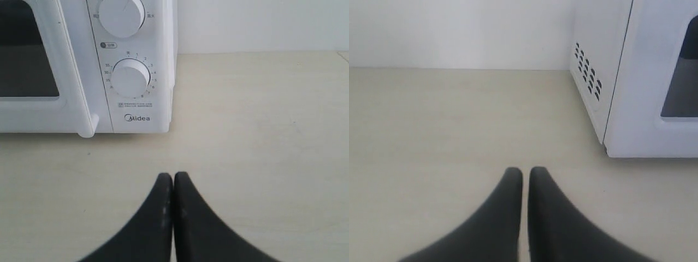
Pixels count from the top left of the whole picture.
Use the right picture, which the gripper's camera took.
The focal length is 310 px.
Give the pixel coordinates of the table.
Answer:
[423, 125]

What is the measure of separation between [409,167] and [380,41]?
319 millimetres

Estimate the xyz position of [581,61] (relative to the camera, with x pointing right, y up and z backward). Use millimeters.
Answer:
(97, 117, -523)

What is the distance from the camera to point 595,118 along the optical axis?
0.437 metres

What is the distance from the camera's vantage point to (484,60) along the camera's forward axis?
641 mm

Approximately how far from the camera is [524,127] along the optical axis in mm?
491

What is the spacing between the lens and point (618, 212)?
35.2cm

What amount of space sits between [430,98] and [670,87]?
0.398 meters

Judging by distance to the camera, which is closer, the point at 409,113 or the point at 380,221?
the point at 380,221

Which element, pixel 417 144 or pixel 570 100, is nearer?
pixel 417 144

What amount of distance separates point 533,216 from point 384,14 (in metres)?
0.593

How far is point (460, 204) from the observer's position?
14.37 inches

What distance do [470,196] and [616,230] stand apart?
6.57 inches

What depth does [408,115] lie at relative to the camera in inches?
20.58

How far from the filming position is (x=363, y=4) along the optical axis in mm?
565

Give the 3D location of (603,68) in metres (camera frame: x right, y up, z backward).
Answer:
(0.104, 0.081, -0.402)

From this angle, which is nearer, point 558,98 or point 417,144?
point 417,144

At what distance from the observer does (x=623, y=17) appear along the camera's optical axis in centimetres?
33.9
